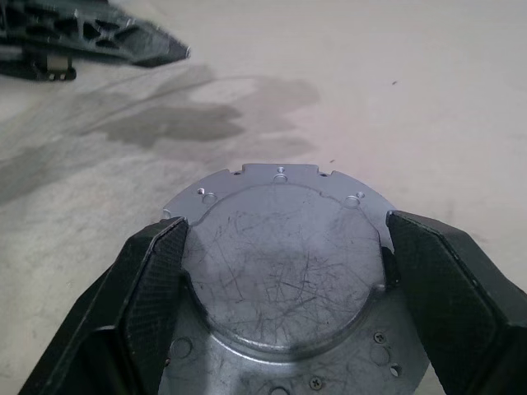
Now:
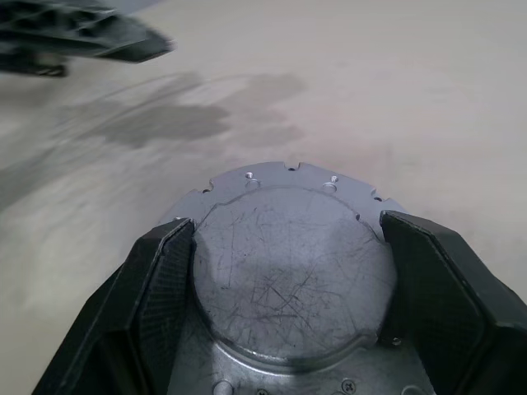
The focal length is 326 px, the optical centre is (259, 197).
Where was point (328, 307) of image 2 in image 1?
moved
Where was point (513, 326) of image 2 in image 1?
on the gripper
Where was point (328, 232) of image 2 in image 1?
moved
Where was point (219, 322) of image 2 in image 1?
moved
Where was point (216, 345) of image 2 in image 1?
moved
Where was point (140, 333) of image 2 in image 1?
on the gripper
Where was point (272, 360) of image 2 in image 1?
moved
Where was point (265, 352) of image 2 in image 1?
moved
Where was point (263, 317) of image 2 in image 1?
moved
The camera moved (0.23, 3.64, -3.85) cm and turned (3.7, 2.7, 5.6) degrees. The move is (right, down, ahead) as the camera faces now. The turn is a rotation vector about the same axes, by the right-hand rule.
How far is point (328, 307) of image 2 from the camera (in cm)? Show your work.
Same point in image 1: it moved, so can't triangulate
Depth: about 8.3 cm
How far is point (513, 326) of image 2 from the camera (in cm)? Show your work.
Same point in image 1: it moves with the camera, so can't triangulate
Depth: about 5.5 cm
